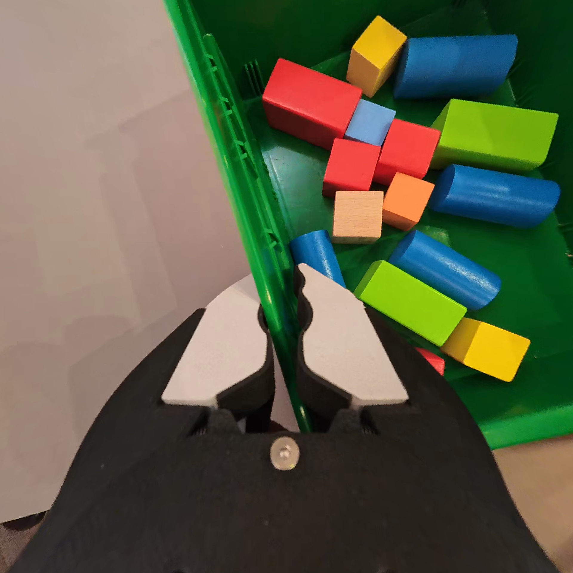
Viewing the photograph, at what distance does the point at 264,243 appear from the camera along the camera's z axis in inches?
4.32

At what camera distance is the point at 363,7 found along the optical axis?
6.16 inches

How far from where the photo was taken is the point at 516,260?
17.3 centimetres

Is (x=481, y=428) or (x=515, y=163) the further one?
(x=515, y=163)

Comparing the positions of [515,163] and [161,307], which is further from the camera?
[161,307]

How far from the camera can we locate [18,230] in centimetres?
22.9

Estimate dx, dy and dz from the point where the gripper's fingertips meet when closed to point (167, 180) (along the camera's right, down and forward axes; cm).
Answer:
(-10.3, -8.2, 6.5)

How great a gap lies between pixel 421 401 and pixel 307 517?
0.128 feet

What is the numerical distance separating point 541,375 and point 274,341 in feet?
0.60

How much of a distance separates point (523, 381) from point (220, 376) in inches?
7.65

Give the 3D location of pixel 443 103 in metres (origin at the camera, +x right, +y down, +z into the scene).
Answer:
(0.114, -0.133, 0.174)

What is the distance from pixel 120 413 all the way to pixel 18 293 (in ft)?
0.92

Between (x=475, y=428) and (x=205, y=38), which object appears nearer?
(x=475, y=428)

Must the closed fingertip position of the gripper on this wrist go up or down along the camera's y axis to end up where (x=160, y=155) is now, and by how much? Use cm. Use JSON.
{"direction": "up", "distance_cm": 10.3}

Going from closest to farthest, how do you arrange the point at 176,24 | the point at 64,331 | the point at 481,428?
the point at 176,24
the point at 481,428
the point at 64,331

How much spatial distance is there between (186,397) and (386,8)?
0.834 ft

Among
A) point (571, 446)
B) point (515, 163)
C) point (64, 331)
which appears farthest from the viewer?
point (64, 331)

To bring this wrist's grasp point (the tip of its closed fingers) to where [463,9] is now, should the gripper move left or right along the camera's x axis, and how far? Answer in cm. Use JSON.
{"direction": "right", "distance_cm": 12.5}

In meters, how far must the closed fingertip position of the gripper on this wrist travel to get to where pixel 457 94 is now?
0.17

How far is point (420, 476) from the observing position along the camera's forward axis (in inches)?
1.80

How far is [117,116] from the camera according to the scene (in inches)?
8.33

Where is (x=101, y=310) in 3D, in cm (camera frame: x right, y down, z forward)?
(-17.1, 2.2, 22.1)

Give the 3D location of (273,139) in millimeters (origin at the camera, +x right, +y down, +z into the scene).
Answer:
(-10, -115, 189)

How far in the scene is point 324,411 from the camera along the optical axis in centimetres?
7.1

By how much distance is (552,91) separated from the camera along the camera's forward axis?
5.85 inches

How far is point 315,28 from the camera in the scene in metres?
0.16

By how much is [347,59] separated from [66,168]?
0.846 ft
